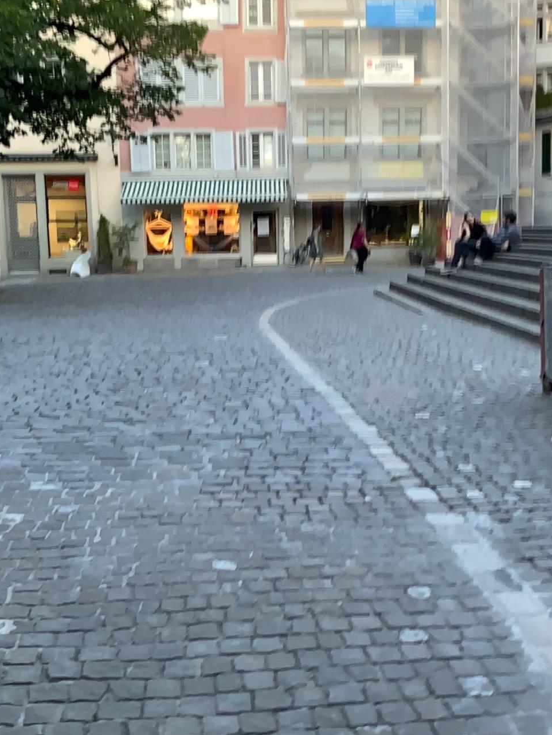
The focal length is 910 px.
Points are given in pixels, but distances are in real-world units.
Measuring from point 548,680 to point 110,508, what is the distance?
2092mm

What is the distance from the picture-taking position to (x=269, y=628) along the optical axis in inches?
114

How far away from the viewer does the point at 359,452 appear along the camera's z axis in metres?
4.88

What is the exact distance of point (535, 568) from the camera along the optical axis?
335 centimetres

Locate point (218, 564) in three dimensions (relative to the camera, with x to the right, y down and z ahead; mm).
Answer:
(-213, 723, 3424)

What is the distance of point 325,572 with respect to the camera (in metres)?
3.35

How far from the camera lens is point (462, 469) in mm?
4557

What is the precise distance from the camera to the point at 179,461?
4.77 metres

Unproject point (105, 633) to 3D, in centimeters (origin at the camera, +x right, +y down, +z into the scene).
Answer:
(-52, 81, 287)

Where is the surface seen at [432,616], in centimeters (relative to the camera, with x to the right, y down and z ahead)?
(50, 80, 299)

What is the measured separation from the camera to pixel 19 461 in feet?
15.4

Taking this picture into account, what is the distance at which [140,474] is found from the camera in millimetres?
4545

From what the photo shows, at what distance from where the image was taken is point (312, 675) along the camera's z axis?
261cm
